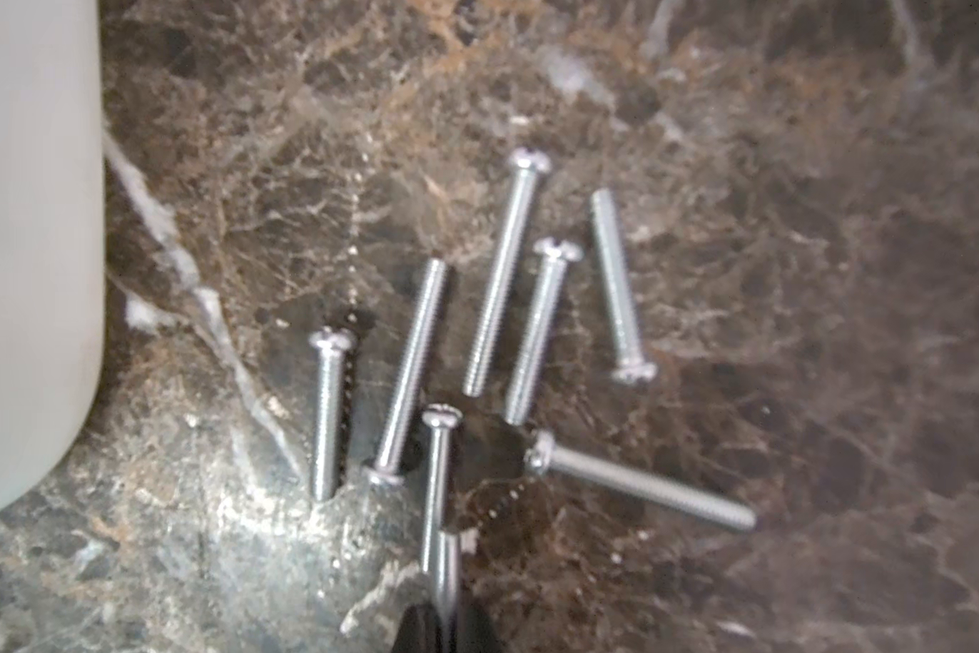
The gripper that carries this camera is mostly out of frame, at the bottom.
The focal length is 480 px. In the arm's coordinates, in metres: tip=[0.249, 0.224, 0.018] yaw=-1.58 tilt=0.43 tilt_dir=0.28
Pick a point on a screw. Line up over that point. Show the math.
Screw: pixel (437, 479)
Spot straight below the gripper: (440, 634)
Error right in the picture: about -0.001 m
Error up in the picture: about 0.028 m
Picture right, in the arm's axes = (cos(yaw), sin(yaw)) = (cos(-1.58), sin(-1.58)) = (-0.009, -1.000)
Picture up, in the arm's axes = (-sin(yaw), cos(yaw)) = (1.000, -0.009)
Move = error right * picture right + error up * picture up = -0.001 * (-0.009, -1.000) + 0.028 * (1.000, -0.009) = (0.028, 0.001) m
Target = tip + move = (0.249, 0.224) + (0.028, 0.001) = (0.277, 0.225) m
Distance to move = sqrt(0.028^2 + 0.001^2) = 0.028 m
Lined up before the move (within 0.02 m)? 0.028 >= 0.02, so no
